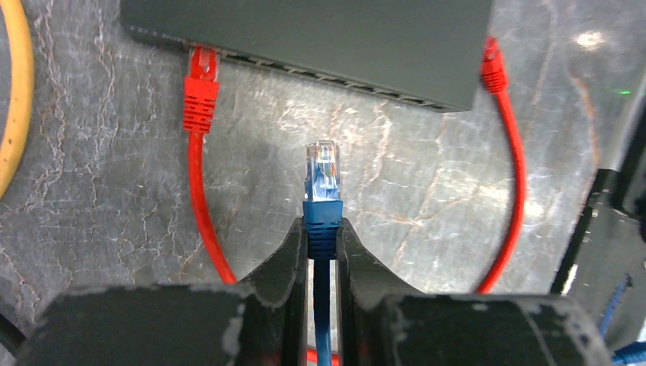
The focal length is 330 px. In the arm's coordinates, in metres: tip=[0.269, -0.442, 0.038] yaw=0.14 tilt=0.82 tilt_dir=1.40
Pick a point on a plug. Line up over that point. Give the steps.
Plug: pixel (321, 174)
Where the gripper would land: (308, 214)
Error right in the picture ~ -0.008 m, ignoring height (the point only appears right of the landing spot because of the viewpoint)
Error up in the picture ~ 0.025 m
Picture right, in the arm's axes = (cos(yaw), sin(yaw)) = (cos(0.14), sin(0.14)) = (0.990, 0.140)
Picture up, in the arm's axes = (-sin(yaw), cos(yaw)) = (-0.140, 0.990)
Move = error right * picture right + error up * picture up = -0.008 * (0.990, 0.140) + 0.025 * (-0.140, 0.990) = (-0.011, 0.024) m
New position = tip + move = (0.269, -0.442) + (-0.011, 0.024) = (0.258, -0.418) m
Distance to move = sqrt((-0.011)**2 + 0.024**2) = 0.026 m
Lined up before the move (within 0.02 m)? 0.026 >= 0.02, so no
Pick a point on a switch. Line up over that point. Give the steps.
Switch: pixel (305, 39)
Where the gripper would land: (308, 214)
Error right in the picture ~ -0.008 m
Error up in the picture ~ 0.079 m
Picture right, in the arm's axes = (cos(yaw), sin(yaw)) = (cos(0.14), sin(0.14)) = (0.990, 0.140)
Picture up, in the arm's axes = (-sin(yaw), cos(yaw)) = (-0.140, 0.990)
Move = error right * picture right + error up * picture up = -0.008 * (0.990, 0.140) + 0.079 * (-0.140, 0.990) = (-0.019, 0.077) m
New position = tip + move = (0.269, -0.442) + (-0.019, 0.077) = (0.250, -0.365) m
Distance to move = sqrt((-0.019)**2 + 0.077**2) = 0.079 m
Lined up before the move (within 0.02 m)? 0.079 >= 0.02, so no
